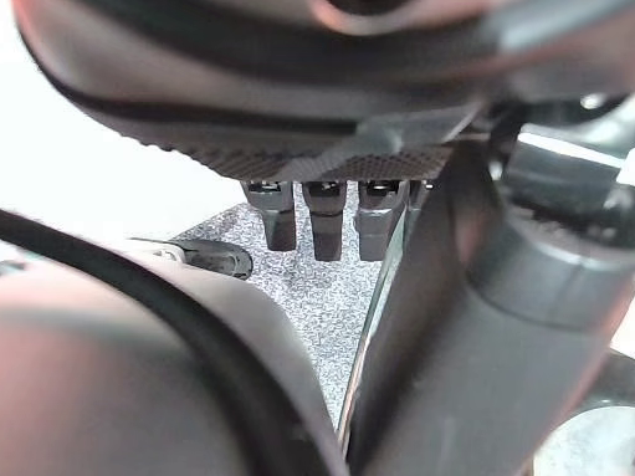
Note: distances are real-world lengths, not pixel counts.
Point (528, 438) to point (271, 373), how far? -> Roughly 5.0 cm.
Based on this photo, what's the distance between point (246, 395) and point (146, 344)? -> They're about 2.6 cm apart.
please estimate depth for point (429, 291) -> 6.1 cm, roughly.
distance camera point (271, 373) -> About 7.7 cm.
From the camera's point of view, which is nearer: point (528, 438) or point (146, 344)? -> Point (528, 438).
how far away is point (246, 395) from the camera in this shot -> Around 7.5 cm.
